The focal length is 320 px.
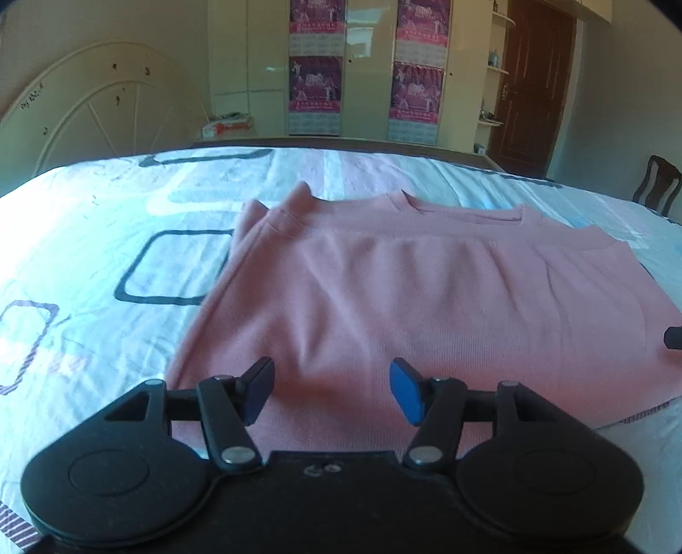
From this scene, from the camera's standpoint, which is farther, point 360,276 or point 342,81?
point 342,81

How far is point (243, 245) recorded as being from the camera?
0.25 m

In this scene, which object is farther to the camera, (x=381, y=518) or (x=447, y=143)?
(x=447, y=143)

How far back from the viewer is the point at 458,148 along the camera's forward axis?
2269 mm

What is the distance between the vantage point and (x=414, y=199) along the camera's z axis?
0.36m

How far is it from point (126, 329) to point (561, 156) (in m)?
3.83

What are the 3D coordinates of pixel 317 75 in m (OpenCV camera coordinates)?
(-0.120, -1.553, 1.923)

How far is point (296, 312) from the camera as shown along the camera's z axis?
222 mm

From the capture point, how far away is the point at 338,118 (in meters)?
2.14

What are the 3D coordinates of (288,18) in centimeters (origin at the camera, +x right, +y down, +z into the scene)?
(-31.8, -191.3, 161.0)

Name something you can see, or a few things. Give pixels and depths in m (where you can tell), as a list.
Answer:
- dark chair (656,184)
- flat box (227,126): 1.961 m
- white arched headboard (97,110): 0.831 m
- wardrobe (366,68): 1.883 m
- bed (85,238): 0.294 m
- pink sweater (406,298): 0.232 m

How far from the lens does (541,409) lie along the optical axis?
2.89 inches

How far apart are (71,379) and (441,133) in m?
2.63

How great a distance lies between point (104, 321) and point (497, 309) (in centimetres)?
31.4

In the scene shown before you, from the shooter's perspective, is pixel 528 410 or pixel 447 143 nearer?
pixel 528 410

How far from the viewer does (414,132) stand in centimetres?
219.8

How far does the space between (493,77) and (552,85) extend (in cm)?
79.1

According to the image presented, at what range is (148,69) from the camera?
3.557 ft
